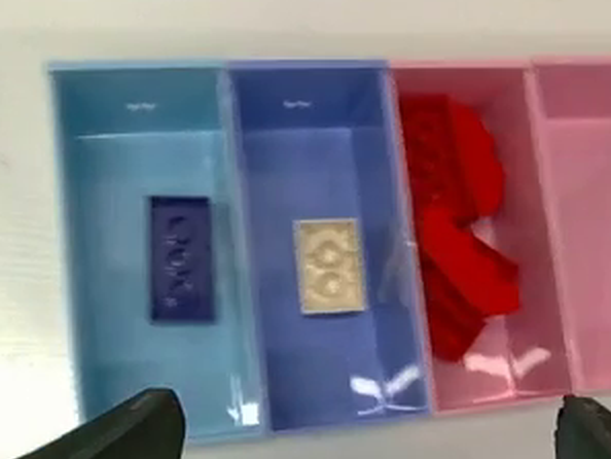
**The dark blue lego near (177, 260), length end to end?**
6.1 centimeters

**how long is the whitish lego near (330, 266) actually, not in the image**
4.9 centimeters

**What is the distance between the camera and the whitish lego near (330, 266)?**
41.6 centimeters

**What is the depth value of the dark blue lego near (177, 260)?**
39.5 centimeters

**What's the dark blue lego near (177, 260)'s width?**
3.0 centimeters

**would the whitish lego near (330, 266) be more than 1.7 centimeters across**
yes

